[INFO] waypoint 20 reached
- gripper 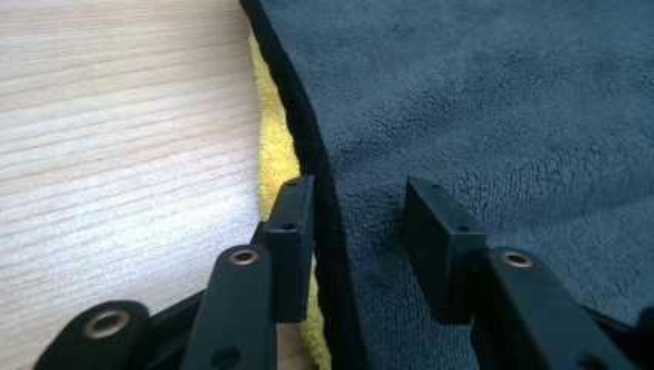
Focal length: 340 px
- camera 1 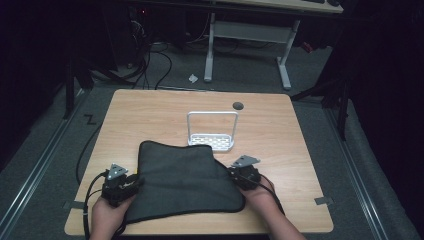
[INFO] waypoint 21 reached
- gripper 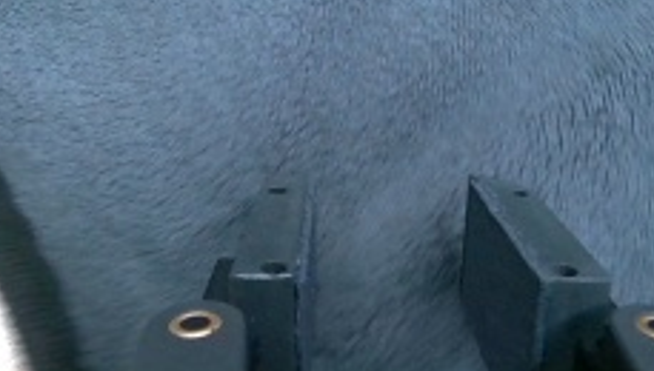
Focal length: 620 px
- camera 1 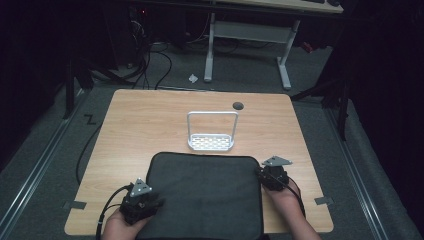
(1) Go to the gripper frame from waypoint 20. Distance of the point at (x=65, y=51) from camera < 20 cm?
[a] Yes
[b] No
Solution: [a] Yes
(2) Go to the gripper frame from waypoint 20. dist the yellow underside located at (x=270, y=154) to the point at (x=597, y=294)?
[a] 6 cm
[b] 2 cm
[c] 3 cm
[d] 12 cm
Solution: [d] 12 cm
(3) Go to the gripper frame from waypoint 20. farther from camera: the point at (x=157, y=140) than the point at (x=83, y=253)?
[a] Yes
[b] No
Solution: [a] Yes
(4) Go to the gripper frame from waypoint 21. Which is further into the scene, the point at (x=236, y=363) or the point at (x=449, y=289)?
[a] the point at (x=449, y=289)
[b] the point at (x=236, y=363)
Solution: [a] the point at (x=449, y=289)
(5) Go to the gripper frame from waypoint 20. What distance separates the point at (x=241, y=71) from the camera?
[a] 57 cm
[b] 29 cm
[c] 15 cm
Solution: [c] 15 cm
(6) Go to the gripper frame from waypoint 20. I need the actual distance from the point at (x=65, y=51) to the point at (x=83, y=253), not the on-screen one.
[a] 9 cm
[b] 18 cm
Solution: [a] 9 cm
